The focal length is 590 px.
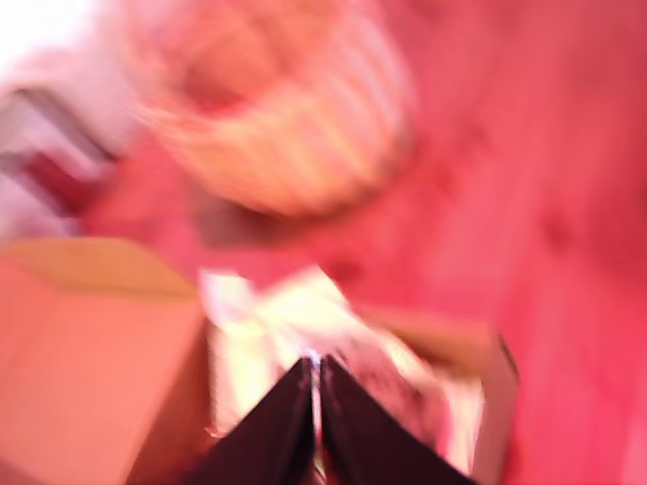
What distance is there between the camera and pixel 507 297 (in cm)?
39.1

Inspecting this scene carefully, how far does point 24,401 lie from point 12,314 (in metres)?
0.099

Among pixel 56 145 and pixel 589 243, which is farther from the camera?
pixel 56 145

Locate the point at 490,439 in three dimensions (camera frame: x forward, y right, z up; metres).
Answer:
(0.301, 0.083, -0.098)

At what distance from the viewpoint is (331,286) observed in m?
0.334

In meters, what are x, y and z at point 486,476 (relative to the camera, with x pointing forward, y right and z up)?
(0.298, 0.080, -0.115)

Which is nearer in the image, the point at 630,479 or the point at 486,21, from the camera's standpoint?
the point at 630,479

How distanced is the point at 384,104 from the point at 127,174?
1.078ft

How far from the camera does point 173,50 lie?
0.511m

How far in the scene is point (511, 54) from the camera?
1.693 ft

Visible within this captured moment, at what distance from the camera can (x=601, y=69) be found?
469mm

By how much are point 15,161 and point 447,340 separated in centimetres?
48.0

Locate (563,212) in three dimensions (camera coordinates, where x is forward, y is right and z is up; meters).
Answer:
(0.410, 0.161, 0.020)

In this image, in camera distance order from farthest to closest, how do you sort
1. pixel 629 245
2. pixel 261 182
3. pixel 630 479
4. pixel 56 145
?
pixel 56 145, pixel 261 182, pixel 629 245, pixel 630 479

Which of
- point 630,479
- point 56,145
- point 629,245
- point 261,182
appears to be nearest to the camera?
point 630,479

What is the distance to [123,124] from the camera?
68.8cm

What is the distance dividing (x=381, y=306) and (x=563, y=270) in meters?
0.120

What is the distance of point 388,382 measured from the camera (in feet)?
1.115

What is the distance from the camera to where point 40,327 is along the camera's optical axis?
19.04 inches

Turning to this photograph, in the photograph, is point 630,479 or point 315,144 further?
point 315,144

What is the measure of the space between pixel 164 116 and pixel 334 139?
132 mm

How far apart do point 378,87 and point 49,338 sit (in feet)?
1.062

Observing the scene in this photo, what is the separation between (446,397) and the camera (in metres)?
0.361
